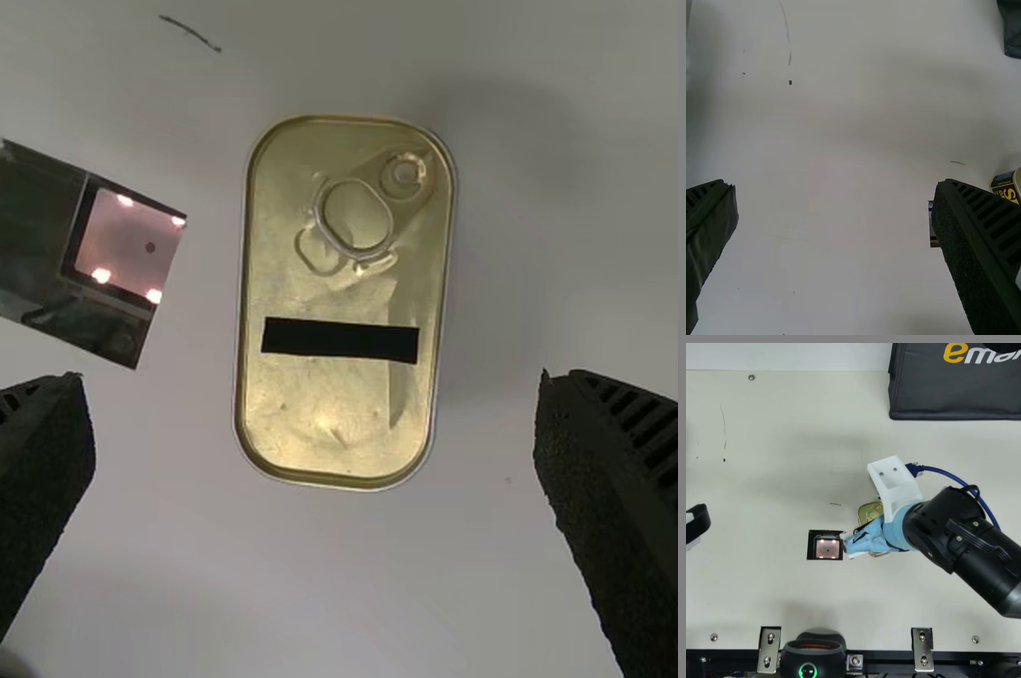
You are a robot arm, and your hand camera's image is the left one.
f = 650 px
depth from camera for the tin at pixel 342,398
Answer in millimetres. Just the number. 179
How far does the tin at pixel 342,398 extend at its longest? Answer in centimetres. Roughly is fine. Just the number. 10
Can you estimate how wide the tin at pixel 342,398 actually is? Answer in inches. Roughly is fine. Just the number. 2
